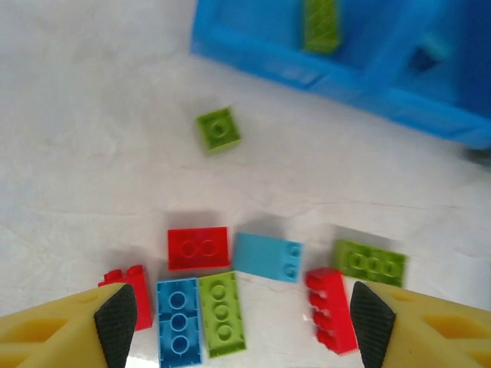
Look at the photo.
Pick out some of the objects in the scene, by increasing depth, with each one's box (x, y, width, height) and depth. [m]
- red toy brick: [98, 265, 55, 65]; 0.215 m
- blue toy brick: [157, 278, 45, 90]; 0.228 m
- blue toy brick: [233, 233, 69, 50]; 0.232 m
- red toy brick: [168, 227, 62, 44]; 0.237 m
- blue plastic bin: [191, 0, 300, 149]; 0.238 m
- red toy brick: [305, 268, 53, 87]; 0.242 m
- green toy brick: [199, 271, 47, 87]; 0.246 m
- green toy brick: [196, 108, 45, 46]; 0.255 m
- green toy brick: [332, 240, 74, 47]; 0.264 m
- green toy brick: [304, 0, 37, 54]; 0.286 m

